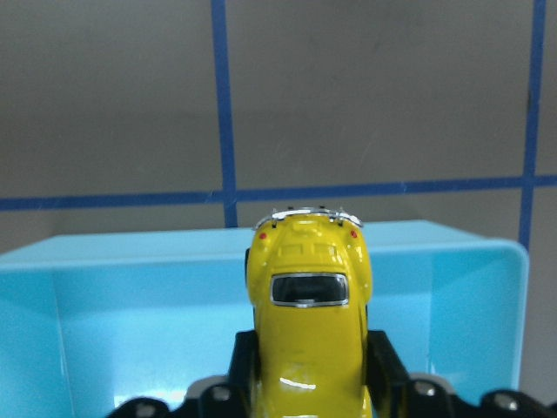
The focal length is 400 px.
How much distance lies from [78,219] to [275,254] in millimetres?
221

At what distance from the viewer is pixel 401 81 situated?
304 millimetres

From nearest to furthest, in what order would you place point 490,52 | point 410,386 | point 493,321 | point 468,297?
point 410,386
point 493,321
point 468,297
point 490,52

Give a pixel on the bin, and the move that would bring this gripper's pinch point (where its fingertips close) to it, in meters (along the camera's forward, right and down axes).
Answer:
[130,296], offset (0.157, -0.129, 0.011)

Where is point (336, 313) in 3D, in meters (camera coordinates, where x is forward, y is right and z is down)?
(0.139, 0.019, 0.036)

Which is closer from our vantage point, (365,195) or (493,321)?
(493,321)

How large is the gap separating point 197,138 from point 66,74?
10.2cm

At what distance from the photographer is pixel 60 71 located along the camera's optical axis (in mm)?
288

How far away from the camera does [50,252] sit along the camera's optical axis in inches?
9.83

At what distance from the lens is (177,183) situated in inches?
12.11

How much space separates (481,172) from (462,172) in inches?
0.62

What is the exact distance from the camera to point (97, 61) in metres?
0.289

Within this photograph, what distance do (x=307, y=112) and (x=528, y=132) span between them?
17.6cm

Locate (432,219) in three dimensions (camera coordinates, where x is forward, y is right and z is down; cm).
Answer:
(32.5, 12.2, 0.9)

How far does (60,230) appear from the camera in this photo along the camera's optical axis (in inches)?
12.15

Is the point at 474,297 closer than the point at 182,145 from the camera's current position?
Yes

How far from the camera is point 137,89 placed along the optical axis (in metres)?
0.294

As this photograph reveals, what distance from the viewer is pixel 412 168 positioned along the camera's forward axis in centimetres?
31.6
